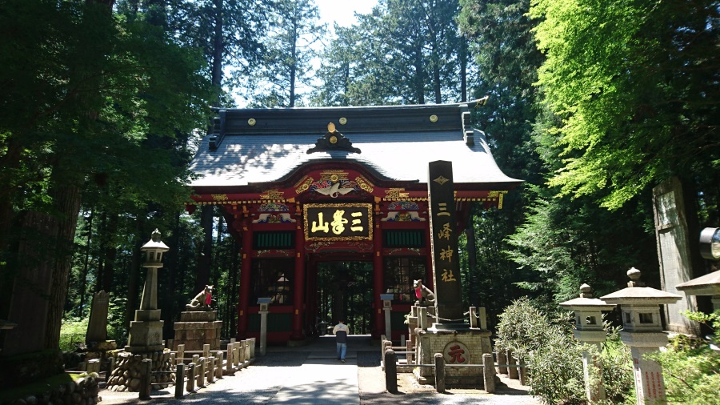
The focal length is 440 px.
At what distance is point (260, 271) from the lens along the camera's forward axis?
14.6m

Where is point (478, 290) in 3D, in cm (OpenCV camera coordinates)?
(501, 373, 1853)

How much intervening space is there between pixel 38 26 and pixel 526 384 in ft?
32.0

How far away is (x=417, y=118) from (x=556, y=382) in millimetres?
14010

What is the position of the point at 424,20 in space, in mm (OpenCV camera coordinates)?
(4147, -11719, 28281)

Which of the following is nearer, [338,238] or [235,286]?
[338,238]

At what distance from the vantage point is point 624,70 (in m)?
8.17

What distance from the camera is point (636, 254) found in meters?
12.1

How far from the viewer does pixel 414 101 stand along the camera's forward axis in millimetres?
28172

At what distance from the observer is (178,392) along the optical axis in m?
7.69

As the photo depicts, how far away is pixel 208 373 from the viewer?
362 inches

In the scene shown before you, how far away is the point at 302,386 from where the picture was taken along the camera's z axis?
27.7 feet

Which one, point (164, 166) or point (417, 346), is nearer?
point (164, 166)

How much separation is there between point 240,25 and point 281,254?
14.7 metres

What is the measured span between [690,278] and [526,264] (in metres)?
6.68

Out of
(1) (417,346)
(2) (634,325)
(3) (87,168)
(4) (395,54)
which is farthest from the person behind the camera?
(4) (395,54)

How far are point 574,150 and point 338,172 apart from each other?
8054mm

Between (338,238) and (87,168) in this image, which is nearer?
(87,168)

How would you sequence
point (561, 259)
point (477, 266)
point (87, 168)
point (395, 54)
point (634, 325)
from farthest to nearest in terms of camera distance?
point (395, 54) → point (477, 266) → point (561, 259) → point (87, 168) → point (634, 325)

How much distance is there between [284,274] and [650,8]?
11753mm

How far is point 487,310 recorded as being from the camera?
61.6ft

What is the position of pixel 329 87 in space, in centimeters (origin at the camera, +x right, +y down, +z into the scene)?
(-217, -808, 3091)

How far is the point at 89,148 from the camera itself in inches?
230
